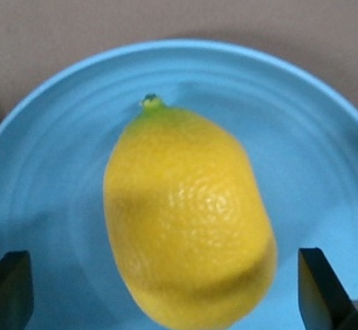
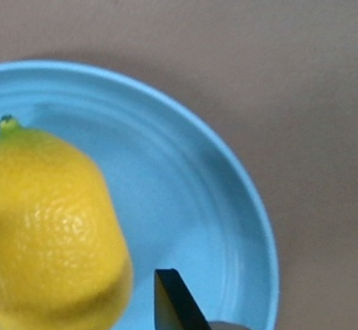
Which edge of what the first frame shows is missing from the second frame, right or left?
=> left
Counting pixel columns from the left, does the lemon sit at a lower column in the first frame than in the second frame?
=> no
